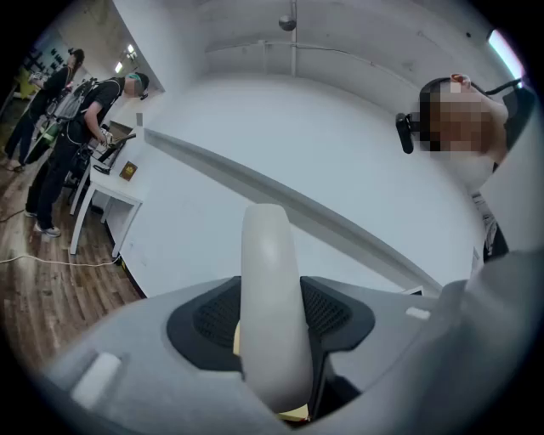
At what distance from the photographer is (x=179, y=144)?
1.121m

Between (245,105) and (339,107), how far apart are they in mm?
944

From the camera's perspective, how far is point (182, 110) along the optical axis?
1196 mm

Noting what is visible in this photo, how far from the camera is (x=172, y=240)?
36.10 inches

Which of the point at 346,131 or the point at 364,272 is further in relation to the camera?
the point at 346,131

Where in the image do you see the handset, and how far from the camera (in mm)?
(270, 289), 88 mm

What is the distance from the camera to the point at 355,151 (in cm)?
79.9

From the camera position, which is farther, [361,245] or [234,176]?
[234,176]

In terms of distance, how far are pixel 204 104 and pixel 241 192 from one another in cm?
134.4

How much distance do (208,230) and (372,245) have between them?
1220 mm

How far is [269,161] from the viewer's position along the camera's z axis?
834mm

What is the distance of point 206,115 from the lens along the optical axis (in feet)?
3.541

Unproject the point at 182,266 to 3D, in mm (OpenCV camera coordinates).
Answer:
(-713, 402, 857)

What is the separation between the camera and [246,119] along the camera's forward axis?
983 mm

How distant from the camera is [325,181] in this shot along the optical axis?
29.89 inches

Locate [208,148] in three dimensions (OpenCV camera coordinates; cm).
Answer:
(-52.5, -56.0, 92.3)

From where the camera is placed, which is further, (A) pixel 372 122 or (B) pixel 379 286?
(A) pixel 372 122

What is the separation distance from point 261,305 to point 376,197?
3.118 ft
